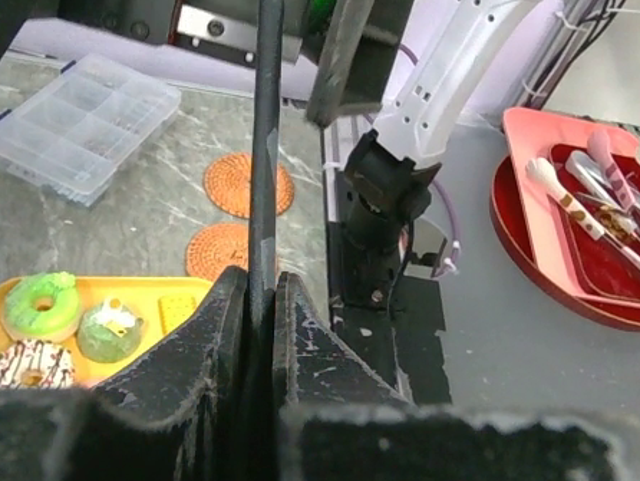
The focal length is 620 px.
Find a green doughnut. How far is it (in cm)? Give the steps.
Pixel: (42, 297)
Endpoints: (6, 307), (79, 307)
Size in the image = 79 - 6 = 73 px
Real size ≈ 6.1 cm
Depth = focal length · real size / size in the image = 620 · 6.1 / 73 = 51.8 cm
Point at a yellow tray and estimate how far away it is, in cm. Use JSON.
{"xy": [161, 300], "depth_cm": 60.1}
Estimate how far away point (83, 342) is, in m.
0.544
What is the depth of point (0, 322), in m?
0.550
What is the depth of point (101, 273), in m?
0.617
